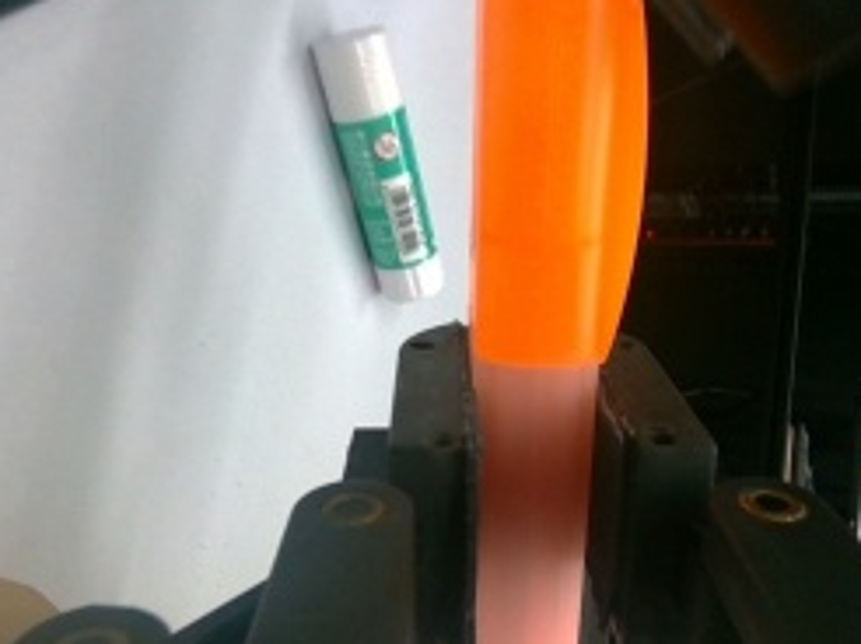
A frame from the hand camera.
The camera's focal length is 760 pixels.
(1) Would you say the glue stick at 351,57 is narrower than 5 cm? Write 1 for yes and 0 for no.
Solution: 1
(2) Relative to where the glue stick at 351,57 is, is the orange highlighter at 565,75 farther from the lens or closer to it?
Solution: closer
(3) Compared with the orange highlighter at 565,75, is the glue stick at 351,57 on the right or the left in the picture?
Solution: left
